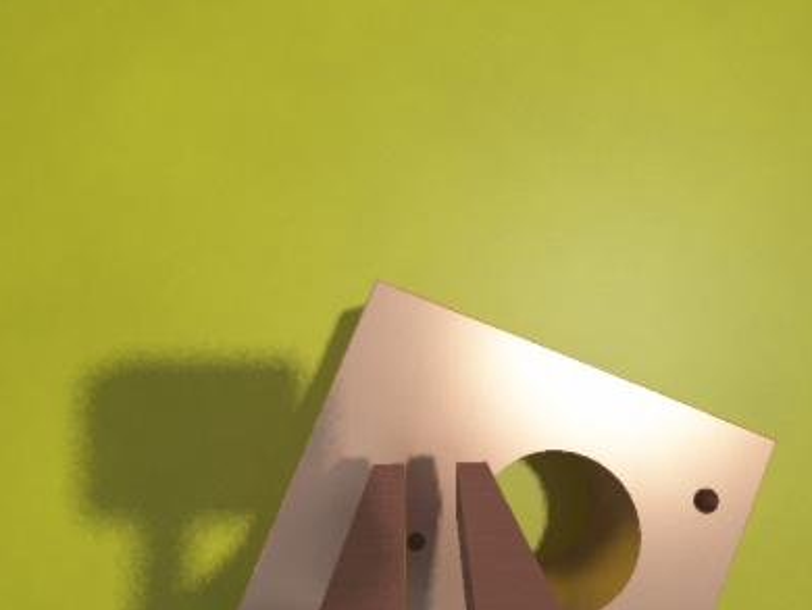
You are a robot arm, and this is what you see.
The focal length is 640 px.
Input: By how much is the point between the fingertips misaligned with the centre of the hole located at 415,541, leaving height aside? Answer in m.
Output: Approximately 0.016 meters.
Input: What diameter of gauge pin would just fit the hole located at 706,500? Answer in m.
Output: Approximately 0.006 meters.
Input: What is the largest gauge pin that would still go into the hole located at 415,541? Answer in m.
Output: Approximately 0.004 meters.
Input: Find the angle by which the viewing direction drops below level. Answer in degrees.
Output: Approximately 83 degrees.
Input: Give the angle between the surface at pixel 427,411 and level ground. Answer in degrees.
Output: Approximately 0 degrees.
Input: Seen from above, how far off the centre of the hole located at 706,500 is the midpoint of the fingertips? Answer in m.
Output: Approximately 0.060 meters.
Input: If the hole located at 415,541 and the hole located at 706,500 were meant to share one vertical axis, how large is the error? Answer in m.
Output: Approximately 0.063 meters.
